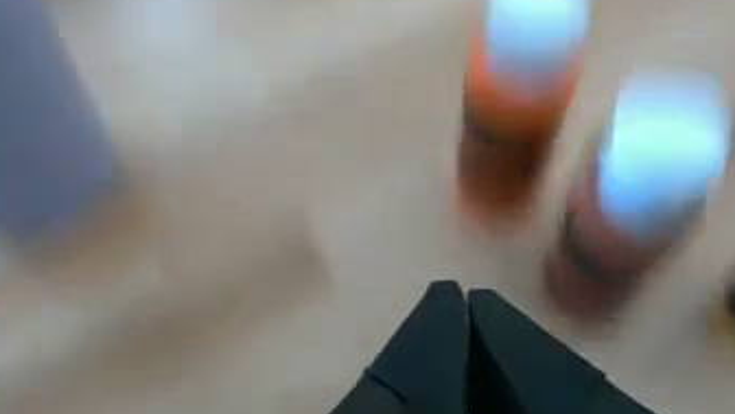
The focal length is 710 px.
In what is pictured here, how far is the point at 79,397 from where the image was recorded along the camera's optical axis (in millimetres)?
240

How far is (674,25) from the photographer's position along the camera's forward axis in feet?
1.007

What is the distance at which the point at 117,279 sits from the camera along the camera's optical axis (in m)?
0.261

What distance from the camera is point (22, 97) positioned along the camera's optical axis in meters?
0.213

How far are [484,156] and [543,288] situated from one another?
0.056 meters

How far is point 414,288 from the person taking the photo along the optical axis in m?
0.253

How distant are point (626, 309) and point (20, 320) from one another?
213 millimetres

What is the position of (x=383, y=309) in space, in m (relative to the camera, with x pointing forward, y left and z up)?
(0.250, -0.006, -0.036)

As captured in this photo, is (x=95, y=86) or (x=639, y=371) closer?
(x=639, y=371)

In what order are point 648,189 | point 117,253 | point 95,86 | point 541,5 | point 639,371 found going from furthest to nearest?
point 95,86
point 117,253
point 639,371
point 541,5
point 648,189

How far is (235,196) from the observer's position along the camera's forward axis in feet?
0.901

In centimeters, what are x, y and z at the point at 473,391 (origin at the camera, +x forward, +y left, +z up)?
(8.7, -1.3, -2.3)

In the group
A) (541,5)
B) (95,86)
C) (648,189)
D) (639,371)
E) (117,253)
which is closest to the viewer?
(648,189)

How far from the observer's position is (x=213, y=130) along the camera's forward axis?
290 mm

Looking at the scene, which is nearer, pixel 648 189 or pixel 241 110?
pixel 648 189

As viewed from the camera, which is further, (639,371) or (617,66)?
(617,66)

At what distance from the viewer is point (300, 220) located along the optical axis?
10.58 inches

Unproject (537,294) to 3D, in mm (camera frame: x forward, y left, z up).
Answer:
(250, -60, -31)

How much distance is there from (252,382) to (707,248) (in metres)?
0.170

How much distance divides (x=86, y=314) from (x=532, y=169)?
0.534 ft

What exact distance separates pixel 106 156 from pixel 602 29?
214mm

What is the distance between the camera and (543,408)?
68mm

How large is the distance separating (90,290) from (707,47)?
10.61 inches
